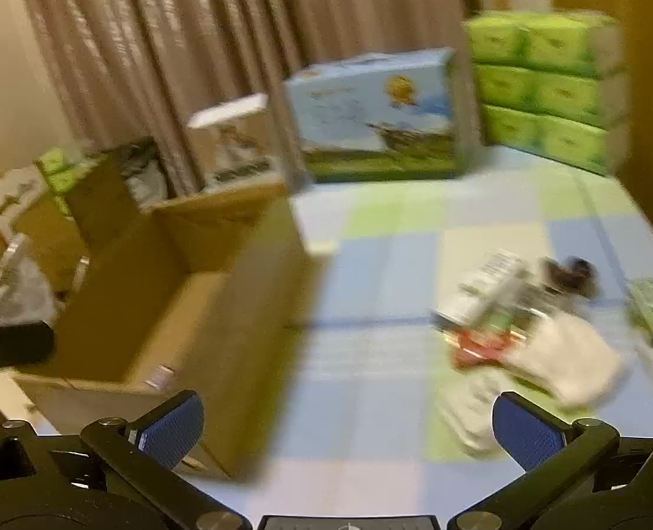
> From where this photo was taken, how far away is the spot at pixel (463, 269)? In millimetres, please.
524
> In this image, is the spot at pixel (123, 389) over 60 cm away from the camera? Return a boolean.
False
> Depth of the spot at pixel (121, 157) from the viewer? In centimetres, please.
159.4
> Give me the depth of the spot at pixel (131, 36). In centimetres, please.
148.9
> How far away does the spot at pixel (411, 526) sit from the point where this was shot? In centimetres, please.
5.4
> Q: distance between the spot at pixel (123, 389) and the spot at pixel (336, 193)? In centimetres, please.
55.6
